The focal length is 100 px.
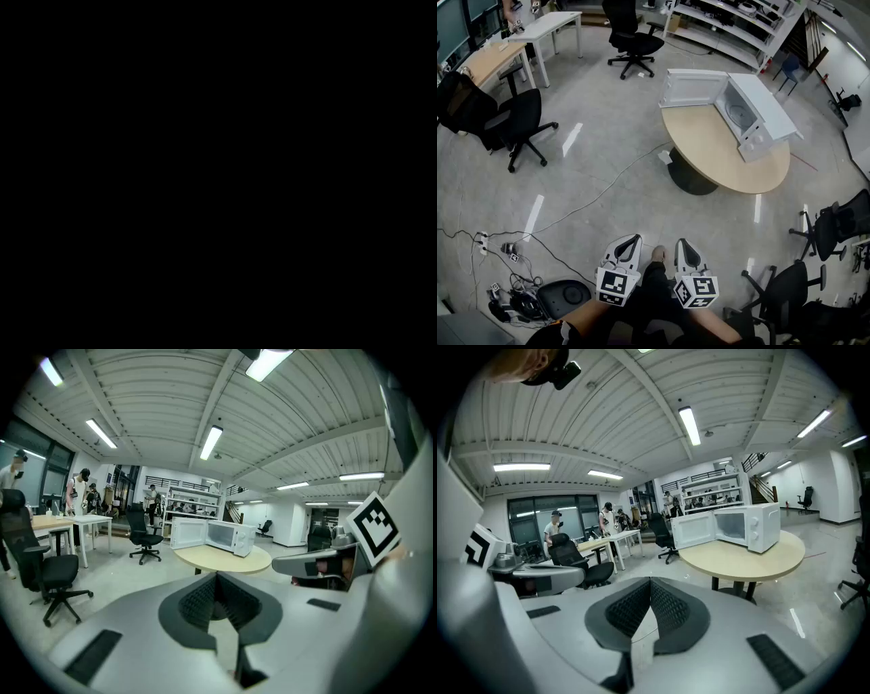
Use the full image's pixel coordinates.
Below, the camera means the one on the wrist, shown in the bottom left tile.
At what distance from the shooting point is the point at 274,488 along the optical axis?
4.555m

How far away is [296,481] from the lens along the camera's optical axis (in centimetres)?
333.0

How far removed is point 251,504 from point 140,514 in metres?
5.633

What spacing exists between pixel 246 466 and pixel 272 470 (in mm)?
948

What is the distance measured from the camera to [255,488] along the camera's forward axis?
476.1 cm

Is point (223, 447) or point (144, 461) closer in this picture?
point (223, 447)

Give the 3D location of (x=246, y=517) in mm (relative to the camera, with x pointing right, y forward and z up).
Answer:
(1879, 6092, 273)

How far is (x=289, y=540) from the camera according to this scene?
4.502 m

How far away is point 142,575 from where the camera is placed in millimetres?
1303

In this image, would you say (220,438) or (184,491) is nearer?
(220,438)

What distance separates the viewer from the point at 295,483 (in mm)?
2862

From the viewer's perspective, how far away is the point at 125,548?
2028 mm

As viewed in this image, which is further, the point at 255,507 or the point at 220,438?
the point at 255,507

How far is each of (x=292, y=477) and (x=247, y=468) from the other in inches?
70.59

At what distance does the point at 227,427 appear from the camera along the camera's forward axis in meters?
1.674

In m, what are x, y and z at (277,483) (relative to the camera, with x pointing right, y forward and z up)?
(2.794, 4.054, 1.705)

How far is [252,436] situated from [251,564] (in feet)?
8.396
